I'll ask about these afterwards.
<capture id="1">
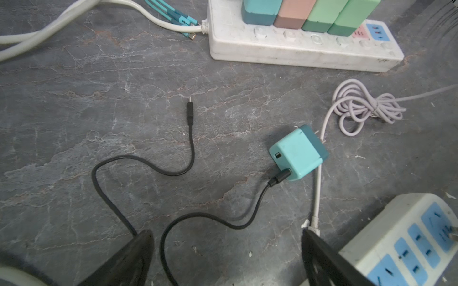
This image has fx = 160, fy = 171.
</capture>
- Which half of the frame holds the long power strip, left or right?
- Right
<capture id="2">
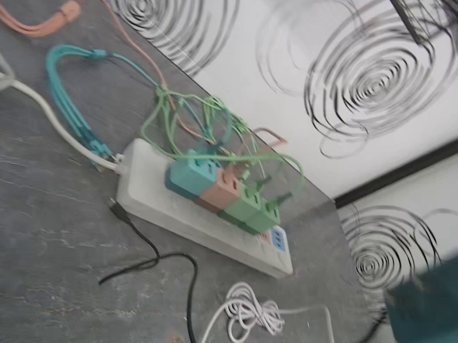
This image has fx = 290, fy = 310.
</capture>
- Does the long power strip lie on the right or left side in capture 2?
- Left
